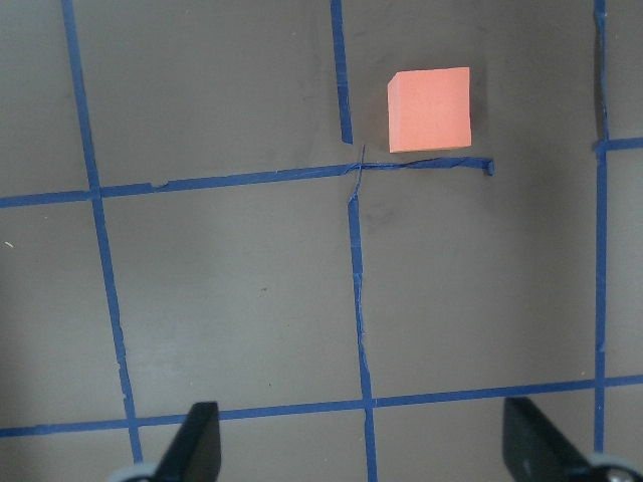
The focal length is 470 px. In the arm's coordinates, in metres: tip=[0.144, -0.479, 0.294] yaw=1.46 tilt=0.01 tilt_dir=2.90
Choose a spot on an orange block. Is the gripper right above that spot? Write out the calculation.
Orange block: at (429, 119)
Spot straight below the gripper: (338, 273)
Error right in the image ≈ 0.076 m
Error up in the image ≈ 0.135 m
Image right, in the arm's axes = (cos(yaw), sin(yaw)) = (cos(1.46), sin(1.46)) = (0.111, 0.994)
Image up, in the arm's axes = (-sin(yaw), cos(yaw)) = (-0.994, 0.111)
Move = error right × image right + error up × image up = 0.076 × (0.111, 0.994) + 0.135 × (-0.994, 0.111) = (-0.126, 0.091) m
Target = tip + move = (0.144, -0.479) + (-0.126, 0.091) = (0.018, -0.388) m
Distance to move = √((-0.126)² + 0.091²) = 0.155 m
Lined up (within 0.02 m)? 0.155 ≥ 0.02, so no
